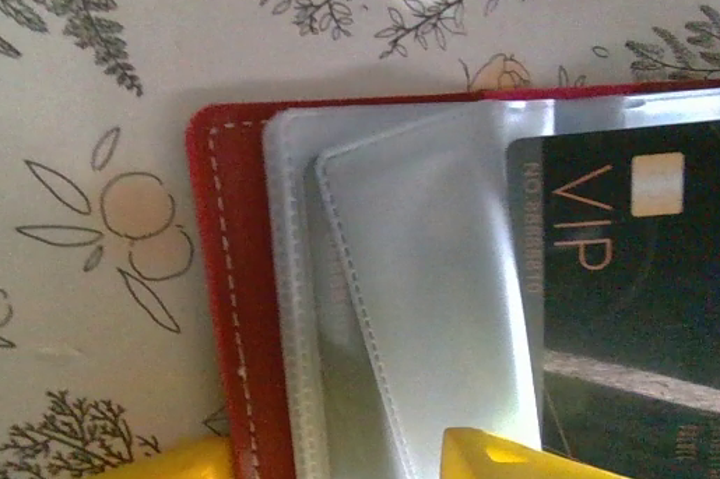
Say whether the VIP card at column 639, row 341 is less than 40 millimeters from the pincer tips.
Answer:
No
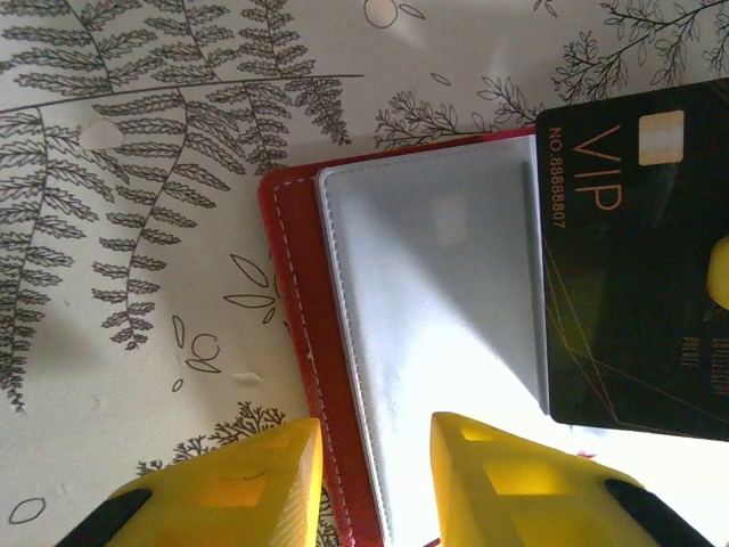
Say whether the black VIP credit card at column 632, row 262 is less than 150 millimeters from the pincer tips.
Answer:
Yes
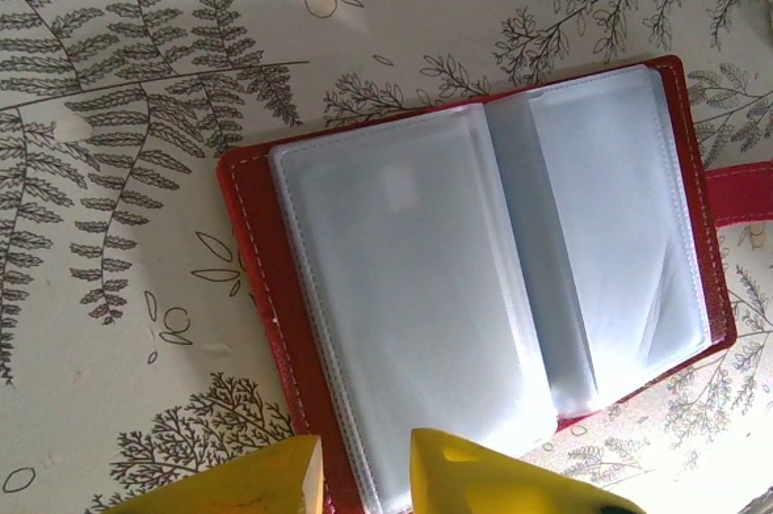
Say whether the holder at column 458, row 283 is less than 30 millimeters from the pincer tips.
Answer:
No
